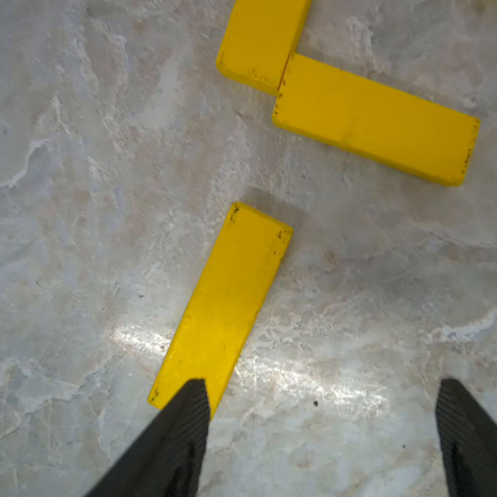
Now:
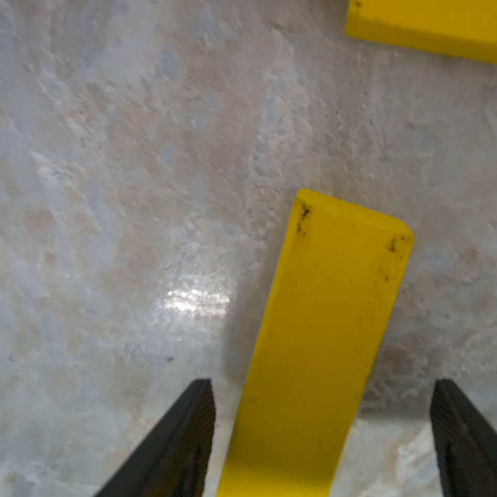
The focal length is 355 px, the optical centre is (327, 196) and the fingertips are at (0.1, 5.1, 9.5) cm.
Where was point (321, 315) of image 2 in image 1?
[236, 269]
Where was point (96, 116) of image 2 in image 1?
[130, 143]
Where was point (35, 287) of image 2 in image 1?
[67, 237]
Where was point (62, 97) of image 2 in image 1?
[114, 130]
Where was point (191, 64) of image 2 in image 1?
[190, 125]
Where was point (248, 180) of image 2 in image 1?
[210, 192]
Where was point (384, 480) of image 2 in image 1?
[265, 401]
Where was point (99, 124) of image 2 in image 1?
[131, 148]
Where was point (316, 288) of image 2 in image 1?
[235, 253]
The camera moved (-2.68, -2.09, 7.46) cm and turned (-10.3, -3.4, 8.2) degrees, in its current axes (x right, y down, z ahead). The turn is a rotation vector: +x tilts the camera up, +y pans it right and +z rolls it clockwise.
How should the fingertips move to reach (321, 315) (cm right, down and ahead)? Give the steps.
In image 1: (236, 269)
Lens distortion: small
Corrected for the turn = (236, 269) rotated by (10.3, 3.4, -8.2) degrees = (266, 214)
Disparity in y = 214 - 315 = -101 px
Pixels from centre = 214 - 196 = 18 px
Depth = (focal length * move down - pixels from centre * move ahead) / disparity = (355 * (-2.09) - 18 * 7.46) / (-101) = (-741.95 - 134.28) / (-101) = -876.23 / (-101) = 8.7 cm
Right of the camera ≈ -0.1 cm
Down from the camera ≈ 2.7 cm
Offset = (right, down, depth) - fingertips = (-0.1, 2.7, 8.7) - (0.1, 5.1, 9.5) = (-0.2, -2.4, -0.8) cm
Would closing now pinch that exact spot? no
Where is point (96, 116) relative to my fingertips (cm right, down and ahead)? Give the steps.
In image 1: (130, 143)
Lens distortion: small
Corrected for the turn = (130, 143) rotated by (10.3, 3.4, -8.2) degrees = (140, 106)
Disparity in x = 140 - 96 = 44 px
Pixels from centre = 140 - 327 = -187 px
Depth = (focal length * move right - pixels from centre * move ahead) / disparity = (355 * (-2.68) - (-187) * 7.46) / 44 = (-951.4 - (-1395.02)) / 44 = 443.62 / 44 = 10.1 cm
Right of the camera = (x - centre x) * depth / focal length = (96 - 327) * 10.1 / 355 = -6.6 cm
Down from the camera = (y - centre y) * depth / focal length = (116 - 196) * 10.1 / 355 = -2.3 cm
Offset = (right, down, depth) - fingertips = (-6.6, -2.3, 10.1) - (0.1, 5.1, 9.5) = (-6.7, -7.4, 0.6) cm
Would closing now pinch that exact spot? no
